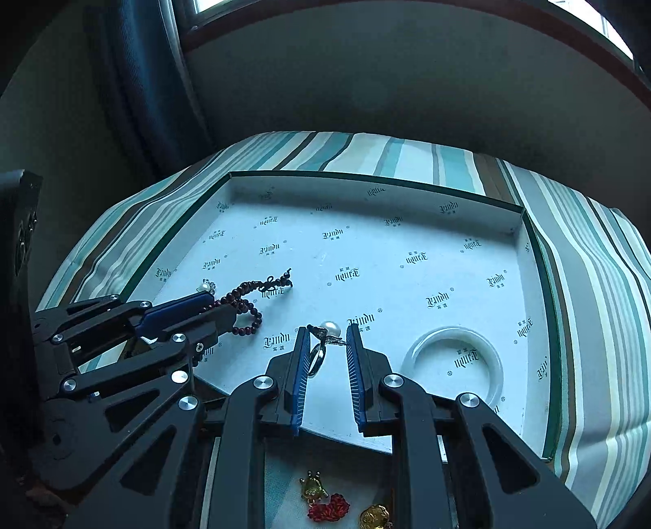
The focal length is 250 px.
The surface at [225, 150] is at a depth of 48.4 cm.
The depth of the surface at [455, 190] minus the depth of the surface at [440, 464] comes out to 15.5 cm.
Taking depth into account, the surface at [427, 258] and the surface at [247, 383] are 17.1 cm apart.
